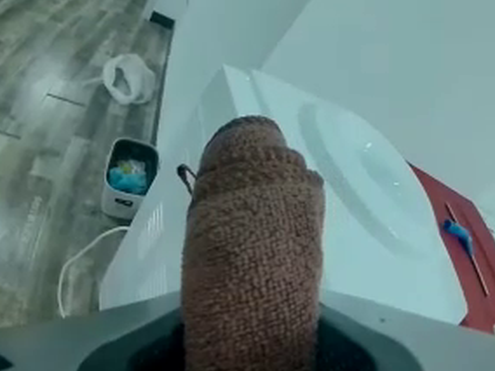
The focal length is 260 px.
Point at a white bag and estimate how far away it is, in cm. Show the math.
Location: (138, 89)
Edge pixels: (101, 79), (154, 79)
Apparent size = 154 - 101 = 53 px
Real size ≈ 28.6 cm
Depth = focal length * real size / apparent size = 260 * 28.6 / 53 = 140.3 cm
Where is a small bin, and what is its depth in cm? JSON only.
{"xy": [119, 204], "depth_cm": 82.7}
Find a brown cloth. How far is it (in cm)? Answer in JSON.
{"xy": [255, 216], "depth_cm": 6.5}
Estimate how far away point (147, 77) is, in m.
1.40
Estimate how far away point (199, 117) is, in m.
0.26
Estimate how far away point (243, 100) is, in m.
0.21
